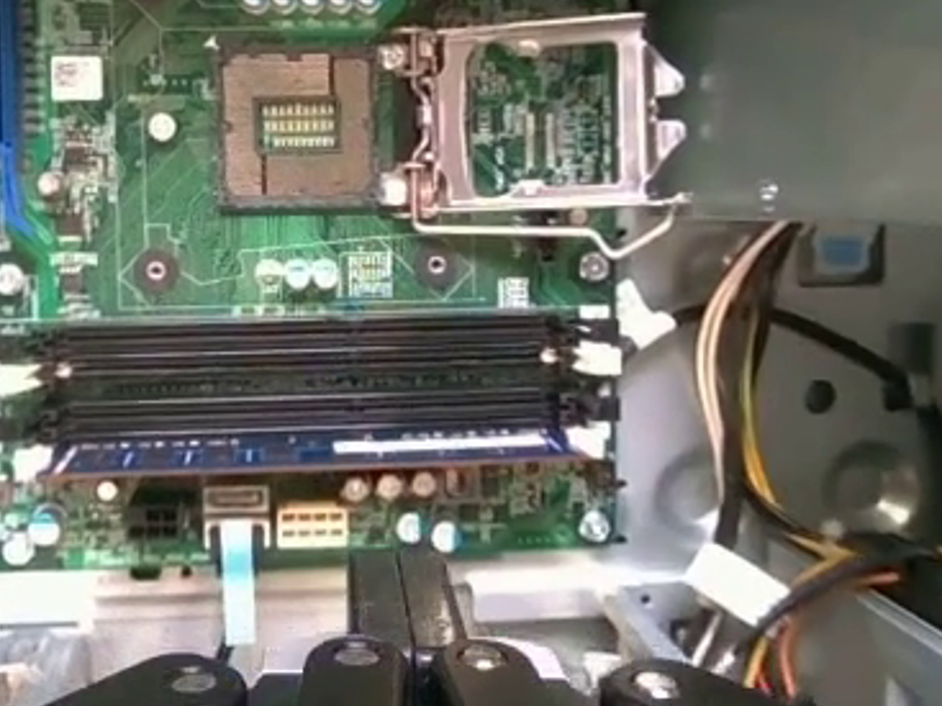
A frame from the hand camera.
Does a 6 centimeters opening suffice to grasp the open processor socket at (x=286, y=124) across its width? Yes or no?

Yes.

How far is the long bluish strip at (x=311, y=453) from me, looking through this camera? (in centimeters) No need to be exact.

25

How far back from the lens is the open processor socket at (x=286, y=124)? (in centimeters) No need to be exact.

27

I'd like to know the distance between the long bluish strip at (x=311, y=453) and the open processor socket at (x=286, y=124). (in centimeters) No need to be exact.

9

